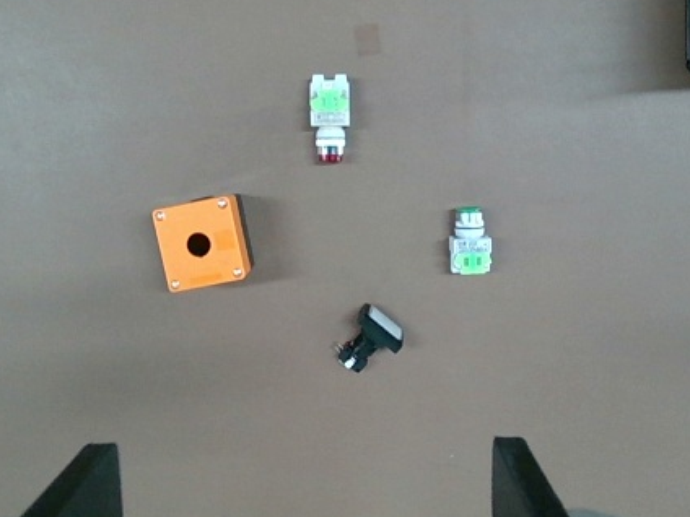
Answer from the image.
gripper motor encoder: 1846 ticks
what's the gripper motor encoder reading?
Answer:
1846 ticks
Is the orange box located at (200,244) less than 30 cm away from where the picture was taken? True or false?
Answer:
false
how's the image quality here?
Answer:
it's evenly lit with soft shadows, but a bit low-res so the fine print is hard to read.
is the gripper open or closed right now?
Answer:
open, fingers apart
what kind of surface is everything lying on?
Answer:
it's all on a plain, flat, greyish-brown surface.
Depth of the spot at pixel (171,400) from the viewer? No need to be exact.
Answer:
66 cm
